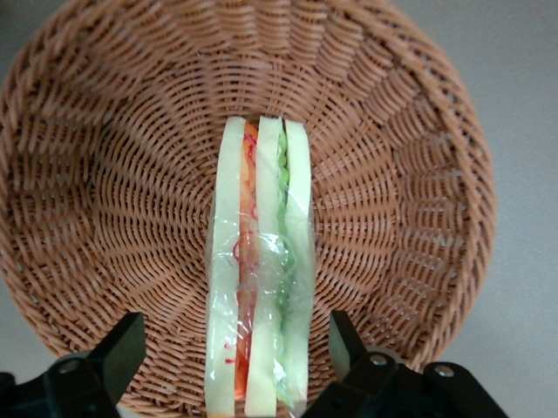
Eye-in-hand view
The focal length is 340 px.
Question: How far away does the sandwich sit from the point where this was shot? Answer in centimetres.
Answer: It's 16.2 centimeters away.

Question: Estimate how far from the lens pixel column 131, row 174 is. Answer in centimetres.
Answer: 23.0 centimeters, roughly.

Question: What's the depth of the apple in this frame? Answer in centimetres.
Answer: This photo doesn't show any apple.

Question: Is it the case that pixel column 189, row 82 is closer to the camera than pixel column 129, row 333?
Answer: no

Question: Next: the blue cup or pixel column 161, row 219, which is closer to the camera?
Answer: I can't see the blue cup here.

